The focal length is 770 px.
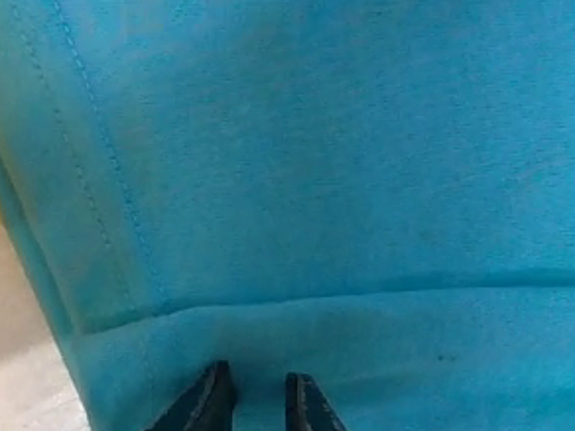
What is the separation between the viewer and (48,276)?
5.59 inches

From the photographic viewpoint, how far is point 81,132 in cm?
13.4

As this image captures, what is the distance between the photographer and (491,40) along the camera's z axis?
0.135 metres

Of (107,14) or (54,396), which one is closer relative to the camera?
(107,14)

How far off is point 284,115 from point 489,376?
67mm

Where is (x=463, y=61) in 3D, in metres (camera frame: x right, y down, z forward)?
(0.030, -0.026, 0.136)

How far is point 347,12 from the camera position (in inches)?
5.20

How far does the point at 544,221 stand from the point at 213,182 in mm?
62

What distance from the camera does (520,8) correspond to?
134 millimetres

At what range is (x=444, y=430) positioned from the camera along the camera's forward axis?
0.156 meters

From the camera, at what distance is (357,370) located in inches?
5.86

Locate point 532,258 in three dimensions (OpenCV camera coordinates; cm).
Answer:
(4.7, 0.8, 14.7)

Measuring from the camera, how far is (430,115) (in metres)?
0.138

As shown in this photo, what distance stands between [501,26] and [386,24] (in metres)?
0.020

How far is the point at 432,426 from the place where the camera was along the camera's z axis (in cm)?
15.5

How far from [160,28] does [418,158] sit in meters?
0.050

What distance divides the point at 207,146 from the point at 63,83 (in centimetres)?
2.6

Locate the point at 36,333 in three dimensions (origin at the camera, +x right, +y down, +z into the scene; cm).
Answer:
(-4.8, 2.3, 14.6)
